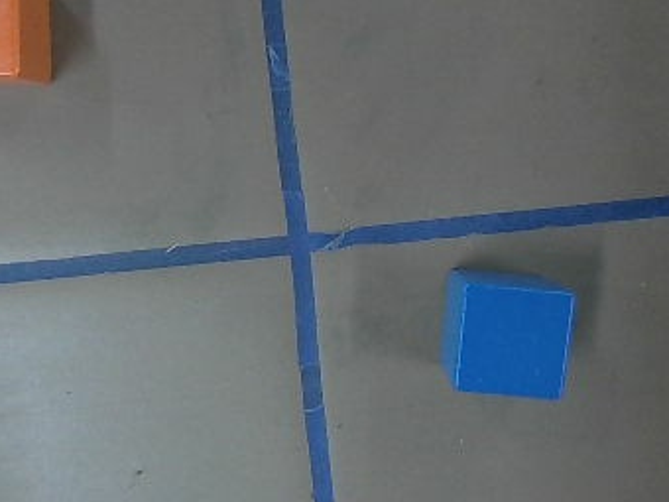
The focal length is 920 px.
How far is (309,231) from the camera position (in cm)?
45.3

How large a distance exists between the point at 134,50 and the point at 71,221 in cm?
9.0

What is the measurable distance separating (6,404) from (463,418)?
0.232 meters

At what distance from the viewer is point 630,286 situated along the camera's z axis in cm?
45.7

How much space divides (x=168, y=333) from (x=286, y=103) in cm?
12.9

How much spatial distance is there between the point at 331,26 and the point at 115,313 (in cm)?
17.8

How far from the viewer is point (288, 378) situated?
1.511ft

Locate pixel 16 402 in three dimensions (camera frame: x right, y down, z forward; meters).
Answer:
(-0.163, 0.078, 0.461)

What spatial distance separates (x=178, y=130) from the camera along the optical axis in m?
0.447

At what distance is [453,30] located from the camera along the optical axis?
0.443 m

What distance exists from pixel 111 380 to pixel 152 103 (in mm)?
142

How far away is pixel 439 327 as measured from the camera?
1.505ft

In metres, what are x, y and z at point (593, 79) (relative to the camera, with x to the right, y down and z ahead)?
(0.123, -0.082, 0.446)

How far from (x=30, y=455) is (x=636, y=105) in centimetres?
34.9

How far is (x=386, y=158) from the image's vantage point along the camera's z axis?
17.69 inches

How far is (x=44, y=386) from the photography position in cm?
46.0

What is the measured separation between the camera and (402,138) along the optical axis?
0.448 m

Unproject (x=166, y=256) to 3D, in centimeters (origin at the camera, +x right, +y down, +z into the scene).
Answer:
(-8.4, 0.3, 45.4)
